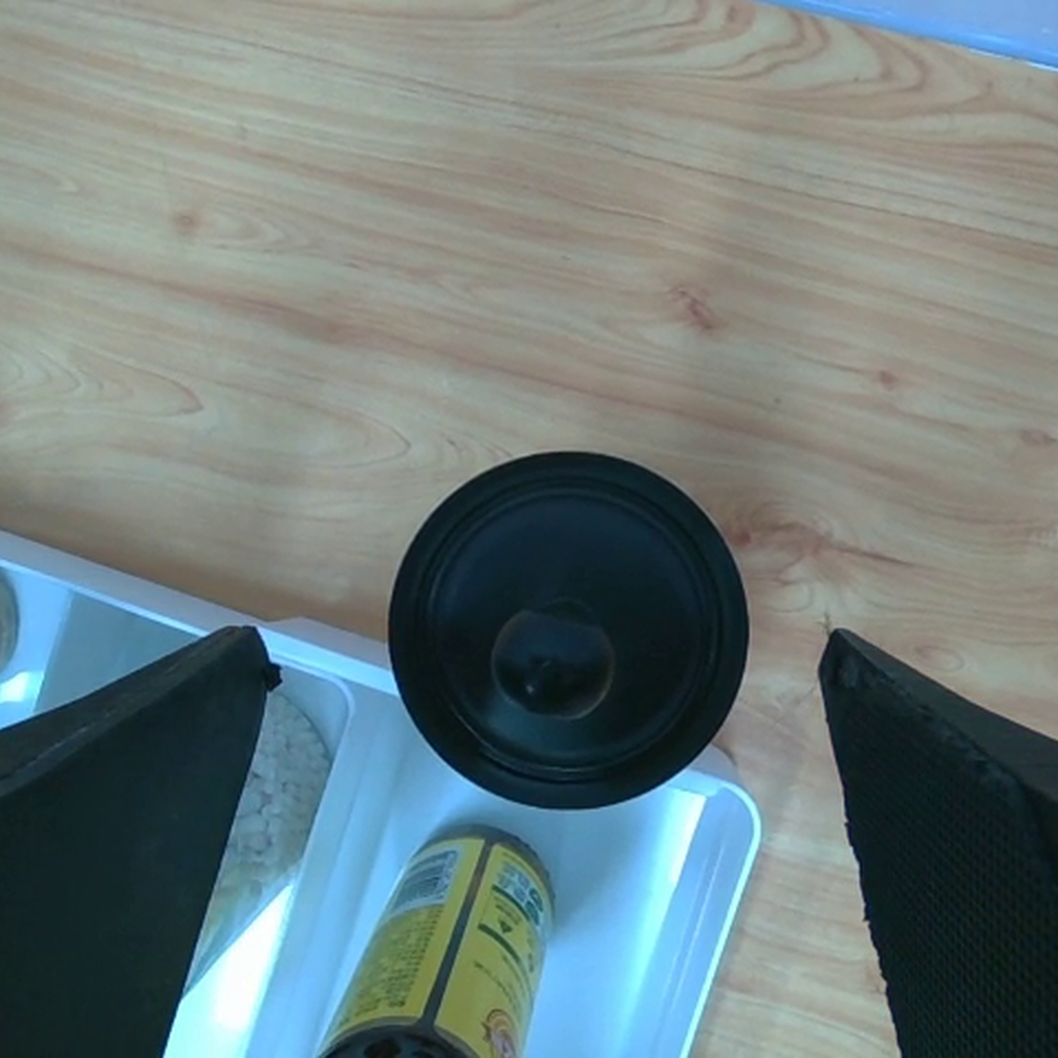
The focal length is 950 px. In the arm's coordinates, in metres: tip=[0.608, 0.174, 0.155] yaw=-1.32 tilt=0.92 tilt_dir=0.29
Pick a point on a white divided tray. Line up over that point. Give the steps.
White divided tray: at (635, 946)
Where the gripper would land: (536, 644)
Gap right in the picture ≈ 0.017 m
Gap up in the picture ≈ -0.095 m
Picture right, in the arm's axes = (cos(yaw), sin(yaw)) = (cos(-1.32), sin(-1.32)) = (0.248, -0.969)
Picture up, in the arm's axes = (-sin(yaw), cos(yaw)) = (0.969, 0.248)
Move = gap right * picture right + gap up * picture up = 0.017 * (0.248, -0.969) + (-0.095) * (0.969, 0.248) = (-0.088, -0.040) m
Goal = tip + move = (0.608, 0.174) + (-0.088, -0.040) = (0.520, 0.134) m
Length of the move = sqrt((-0.088)^2 + (-0.040)^2) = 0.097 m
Lined up before the move (within 0.02 m)? 0.097 >= 0.02, so no
